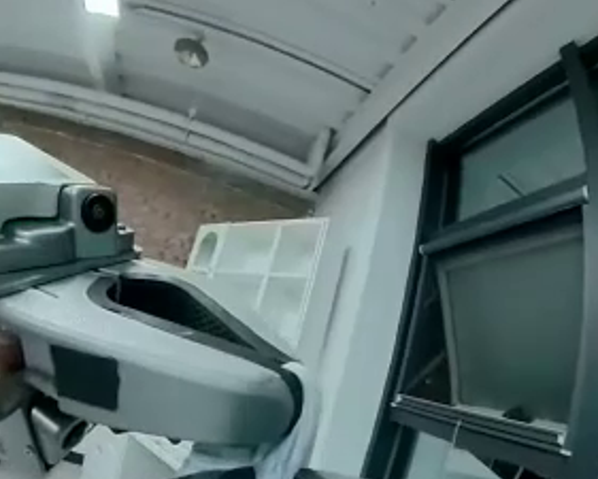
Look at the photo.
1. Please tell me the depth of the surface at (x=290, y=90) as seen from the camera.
The camera is 2.23 m from the surface at (x=290, y=90).
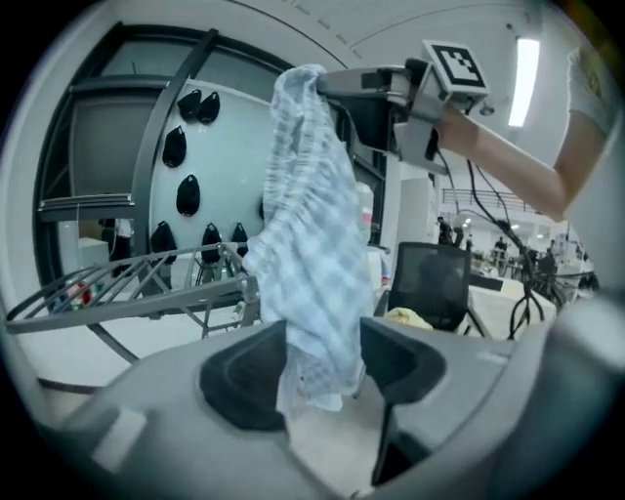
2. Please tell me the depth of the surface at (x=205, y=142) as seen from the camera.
The camera is 0.71 m from the surface at (x=205, y=142).
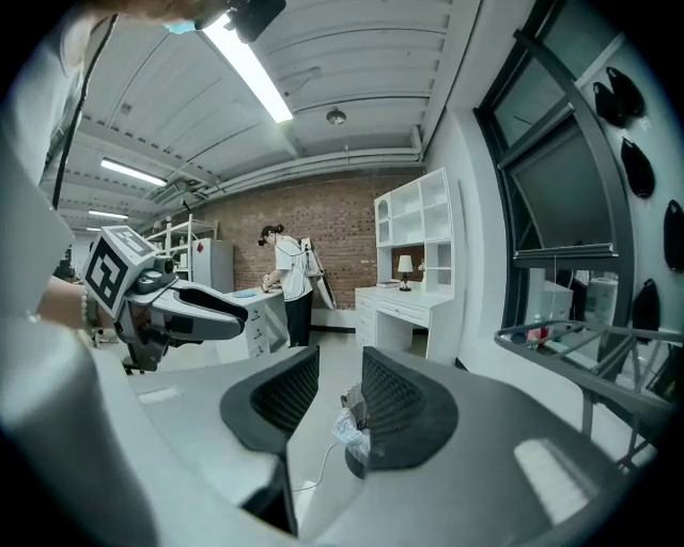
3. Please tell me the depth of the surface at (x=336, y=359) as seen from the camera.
The camera is 1.64 m from the surface at (x=336, y=359).
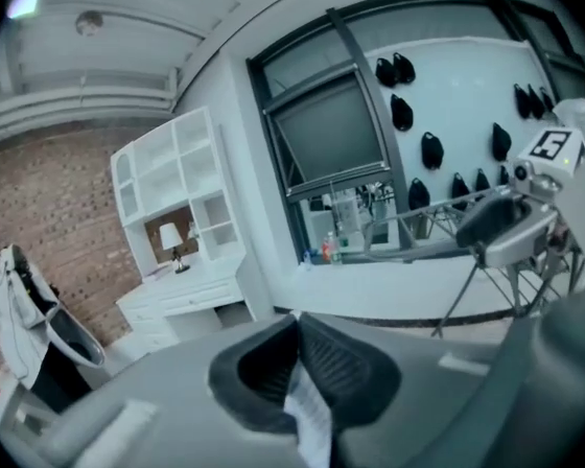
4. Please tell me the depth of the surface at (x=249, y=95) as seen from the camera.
The camera is 1.12 m from the surface at (x=249, y=95).
